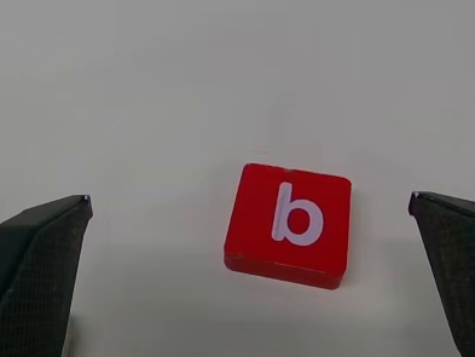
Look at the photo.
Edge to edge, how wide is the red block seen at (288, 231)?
0.031 meters.
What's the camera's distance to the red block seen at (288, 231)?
0.125 meters.
